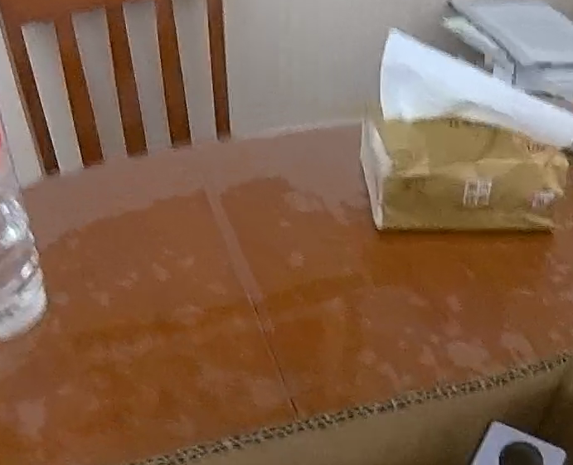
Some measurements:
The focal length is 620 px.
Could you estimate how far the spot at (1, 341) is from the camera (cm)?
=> Depth: 33.8 centimeters.
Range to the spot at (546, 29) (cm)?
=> About 108.8 centimeters.
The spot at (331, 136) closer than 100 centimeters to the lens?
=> yes
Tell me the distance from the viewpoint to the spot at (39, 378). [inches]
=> 12.4 inches.
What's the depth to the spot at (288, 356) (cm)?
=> About 32.7 centimeters.
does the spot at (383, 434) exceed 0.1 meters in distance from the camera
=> yes
